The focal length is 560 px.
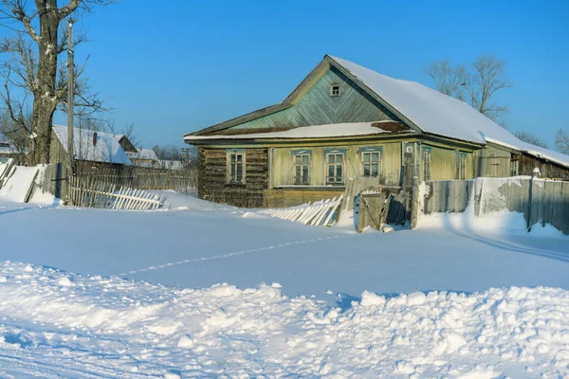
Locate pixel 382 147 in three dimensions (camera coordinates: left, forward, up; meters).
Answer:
(-3.71, 21.00, 1.60)

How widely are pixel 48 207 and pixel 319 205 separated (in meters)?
9.54

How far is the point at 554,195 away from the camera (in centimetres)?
1284

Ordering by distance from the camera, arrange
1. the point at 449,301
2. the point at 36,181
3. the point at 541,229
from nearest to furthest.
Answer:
the point at 449,301
the point at 541,229
the point at 36,181

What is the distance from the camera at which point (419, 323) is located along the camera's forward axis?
5340mm

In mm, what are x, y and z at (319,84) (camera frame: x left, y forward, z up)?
(-1427, 22891, 4320)

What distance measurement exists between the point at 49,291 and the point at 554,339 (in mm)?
5742

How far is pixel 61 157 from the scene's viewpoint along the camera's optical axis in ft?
151

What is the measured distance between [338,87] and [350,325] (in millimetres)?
17864

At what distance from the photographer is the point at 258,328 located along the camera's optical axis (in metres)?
5.73

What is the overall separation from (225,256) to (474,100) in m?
52.3

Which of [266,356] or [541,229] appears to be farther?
[541,229]

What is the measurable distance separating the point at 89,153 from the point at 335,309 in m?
45.4

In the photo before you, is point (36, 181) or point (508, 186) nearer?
point (508, 186)

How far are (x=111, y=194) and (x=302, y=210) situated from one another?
727cm

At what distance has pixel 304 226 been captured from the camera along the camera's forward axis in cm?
1556

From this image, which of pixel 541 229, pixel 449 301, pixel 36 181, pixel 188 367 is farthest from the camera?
pixel 36 181

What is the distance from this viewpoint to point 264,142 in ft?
74.8

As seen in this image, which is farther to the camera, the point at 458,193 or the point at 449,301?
the point at 458,193

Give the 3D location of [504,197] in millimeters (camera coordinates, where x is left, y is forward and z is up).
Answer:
(-5397, 13648, -198)

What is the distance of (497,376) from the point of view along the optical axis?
4512mm

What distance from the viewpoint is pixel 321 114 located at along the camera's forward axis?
22.8 m

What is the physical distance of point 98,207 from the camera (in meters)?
19.5
